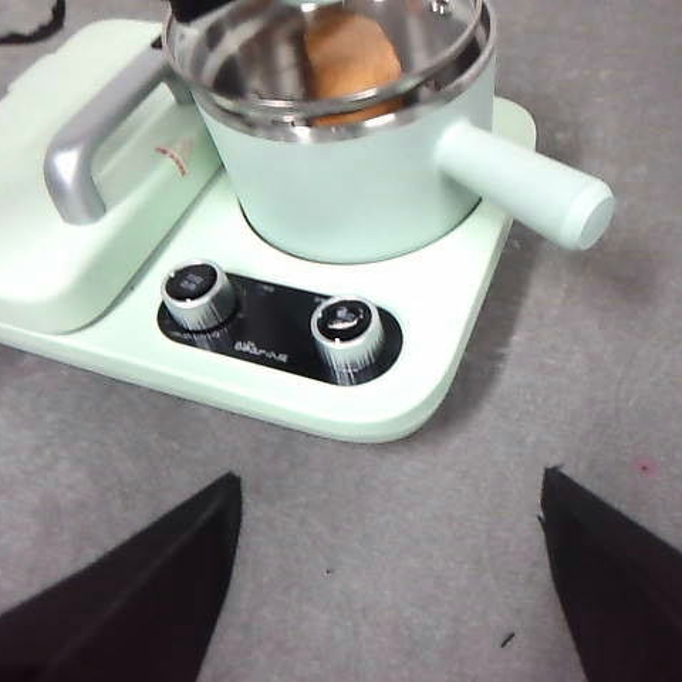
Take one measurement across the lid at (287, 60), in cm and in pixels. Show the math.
Real size ≈ 14.0 cm
Opposite edges: (171, 60), (452, 60)
Size in pixels = 452 - 171 = 281 px
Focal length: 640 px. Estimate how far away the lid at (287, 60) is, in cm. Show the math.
Depth = focal length · real size / size in pixels = 640 · 14.0 / 281 = 31.9 cm
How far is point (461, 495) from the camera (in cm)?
32.3
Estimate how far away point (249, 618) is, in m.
0.299
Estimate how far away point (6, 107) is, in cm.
42.9
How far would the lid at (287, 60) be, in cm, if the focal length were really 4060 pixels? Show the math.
Depth = focal length · real size / size in pixels = 4060 · 14.0 / 281 = 202.3 cm
